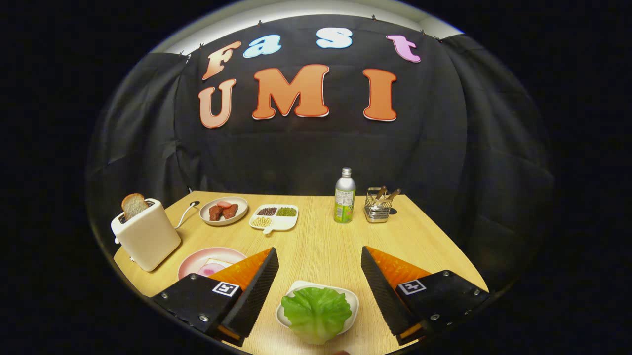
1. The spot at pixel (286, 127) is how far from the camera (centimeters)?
70.7 centimetres
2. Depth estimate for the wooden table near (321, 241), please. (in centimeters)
42.1 centimetres
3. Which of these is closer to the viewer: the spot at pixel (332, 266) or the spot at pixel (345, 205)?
the spot at pixel (332, 266)
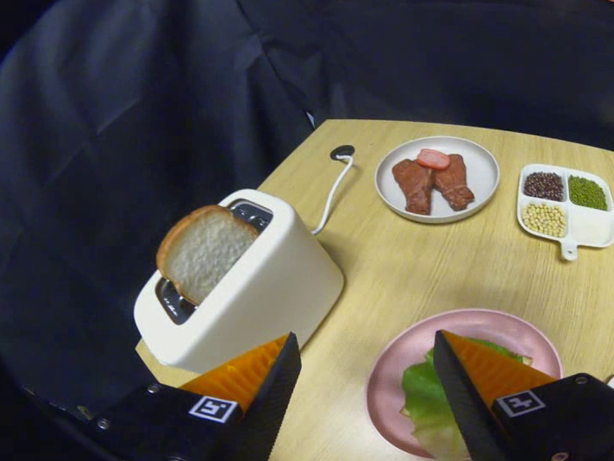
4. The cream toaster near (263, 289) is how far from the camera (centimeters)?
24.5 centimetres
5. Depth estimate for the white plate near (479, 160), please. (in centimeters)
40.3 centimetres
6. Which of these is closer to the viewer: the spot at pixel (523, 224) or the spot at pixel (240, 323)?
the spot at pixel (240, 323)
